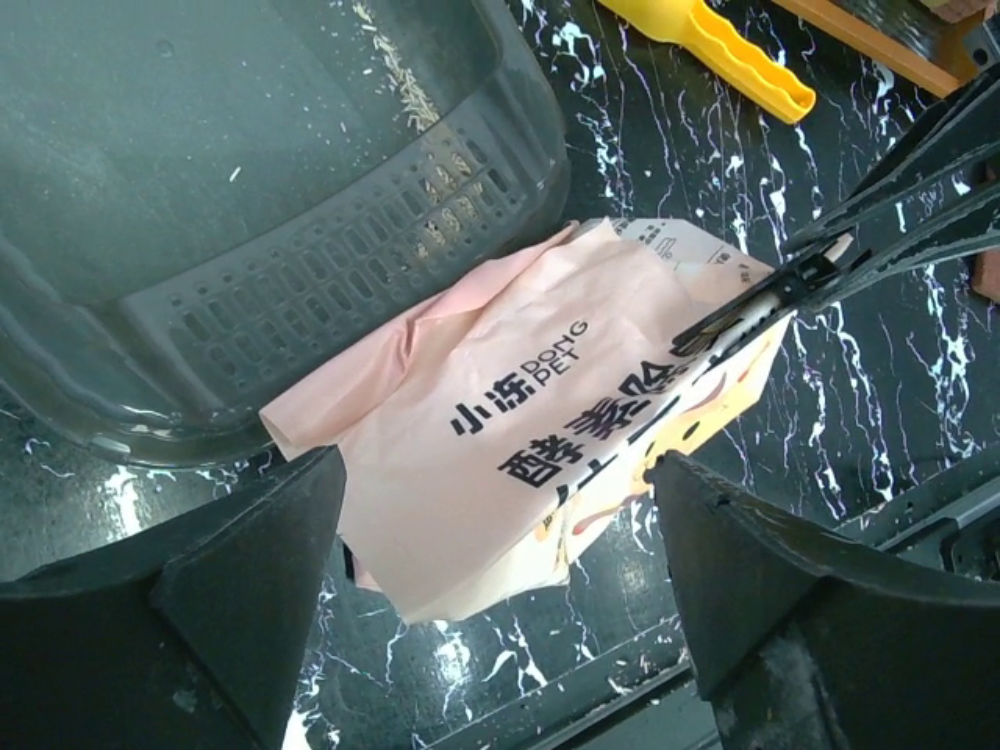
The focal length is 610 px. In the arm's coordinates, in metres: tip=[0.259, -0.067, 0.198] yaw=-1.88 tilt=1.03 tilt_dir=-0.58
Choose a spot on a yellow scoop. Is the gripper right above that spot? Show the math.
Yellow scoop: pixel (689, 24)
Spot straight below the gripper: (425, 455)
Offset right in the image ~ 0.210 m
Offset up in the image ~ 0.290 m
Image right, in the arm's axes = (cos(yaw), sin(yaw)) = (cos(-1.88), sin(-1.88)) = (-0.304, -0.953)
Image up, in the arm's axes = (-sin(yaw), cos(yaw)) = (0.953, -0.304)
Move = offset right * image right + offset up * image up = 0.210 * (-0.304, -0.953) + 0.290 * (0.953, -0.304) = (0.213, -0.288) m
Goal = tip + move = (0.259, -0.067) + (0.213, -0.288) = (0.472, -0.355) m
Length of the move = sqrt(0.213**2 + (-0.288)**2) = 0.358 m
Lined up (within 0.02 m)? 0.358 >= 0.02, so no
